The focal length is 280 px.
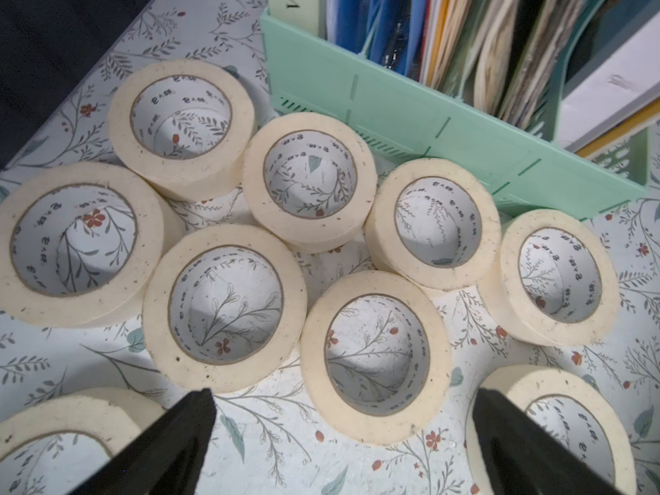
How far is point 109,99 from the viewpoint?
27.8cm

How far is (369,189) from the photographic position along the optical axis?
0.24 m

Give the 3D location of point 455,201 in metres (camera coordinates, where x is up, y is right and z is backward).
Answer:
(0.042, 0.122, -0.264)

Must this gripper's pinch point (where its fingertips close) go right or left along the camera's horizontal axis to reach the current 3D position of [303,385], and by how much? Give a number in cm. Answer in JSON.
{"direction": "left", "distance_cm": 2.5}

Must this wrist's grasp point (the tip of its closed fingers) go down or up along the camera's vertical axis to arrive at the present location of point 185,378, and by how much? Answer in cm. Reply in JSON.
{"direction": "down", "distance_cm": 3.1}

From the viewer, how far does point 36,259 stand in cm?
21.6

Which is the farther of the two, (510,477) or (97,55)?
(97,55)

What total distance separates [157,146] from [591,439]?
0.44m

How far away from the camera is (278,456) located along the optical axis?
0.21 metres

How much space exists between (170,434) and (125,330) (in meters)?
0.19

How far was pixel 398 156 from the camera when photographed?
0.28 metres

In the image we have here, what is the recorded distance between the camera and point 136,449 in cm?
7.1

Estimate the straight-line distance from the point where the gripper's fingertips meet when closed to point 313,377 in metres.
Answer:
0.11

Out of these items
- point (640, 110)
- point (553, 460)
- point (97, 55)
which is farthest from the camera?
point (97, 55)

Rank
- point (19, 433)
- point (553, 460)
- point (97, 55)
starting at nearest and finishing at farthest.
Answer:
point (553, 460), point (19, 433), point (97, 55)

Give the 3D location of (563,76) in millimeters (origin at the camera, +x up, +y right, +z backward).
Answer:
(133, 194, -223)

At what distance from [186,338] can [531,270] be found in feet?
1.04

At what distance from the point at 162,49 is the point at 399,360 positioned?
37.7 centimetres

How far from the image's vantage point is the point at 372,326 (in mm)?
244

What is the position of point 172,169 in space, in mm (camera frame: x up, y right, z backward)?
(59, -126, -227)

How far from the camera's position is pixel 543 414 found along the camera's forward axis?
23.8cm

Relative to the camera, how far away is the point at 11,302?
191mm

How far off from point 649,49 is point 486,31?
0.330 ft

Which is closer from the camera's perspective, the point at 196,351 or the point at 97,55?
the point at 196,351

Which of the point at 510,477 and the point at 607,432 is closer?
the point at 510,477

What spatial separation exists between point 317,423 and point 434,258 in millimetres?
170

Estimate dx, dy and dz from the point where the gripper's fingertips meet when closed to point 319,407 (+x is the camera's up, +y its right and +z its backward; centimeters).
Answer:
(-5.3, -1.0, -9.6)
